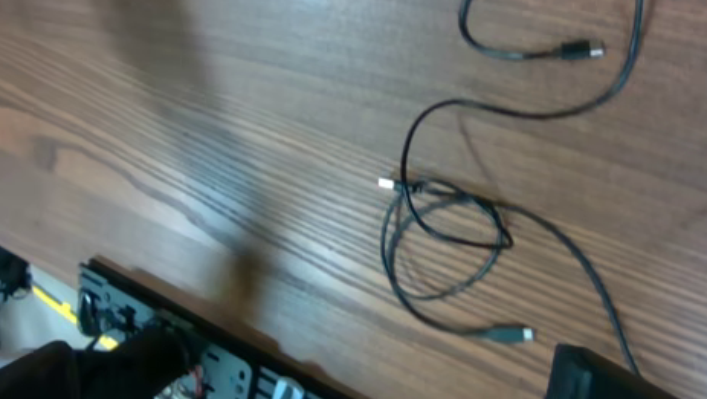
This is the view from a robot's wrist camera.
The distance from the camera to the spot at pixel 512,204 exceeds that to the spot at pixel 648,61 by 0.053 m.
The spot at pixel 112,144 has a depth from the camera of 0.492 m.
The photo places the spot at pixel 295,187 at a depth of 0.419 m.
